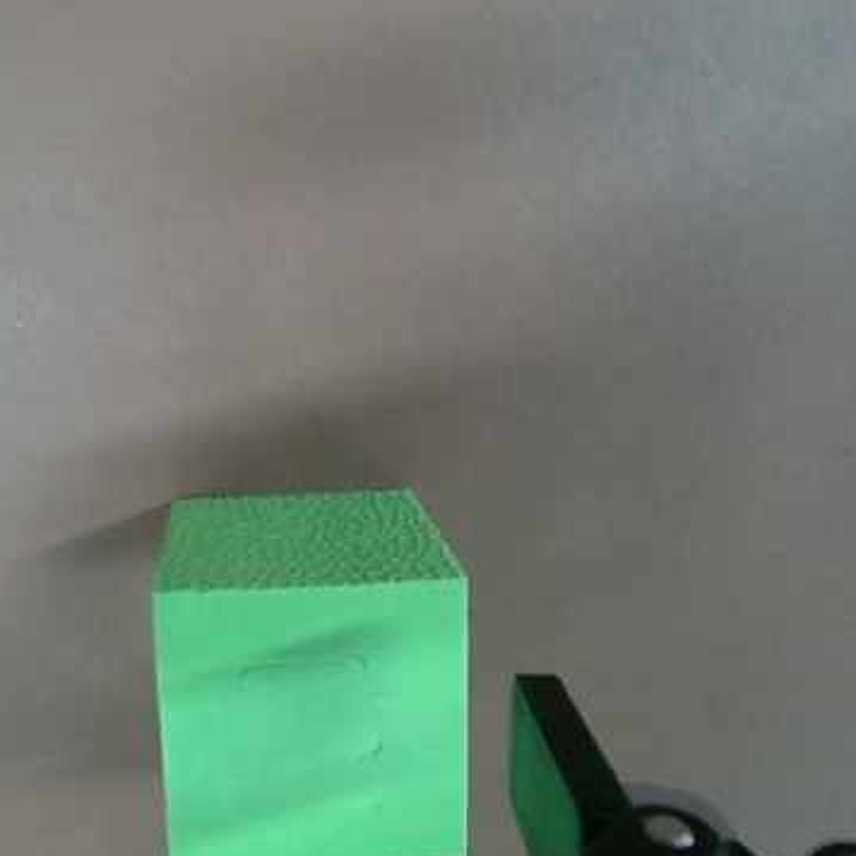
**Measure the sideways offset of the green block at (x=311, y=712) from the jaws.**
0.014 metres right

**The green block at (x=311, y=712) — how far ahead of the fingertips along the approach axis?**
About 0.016 metres

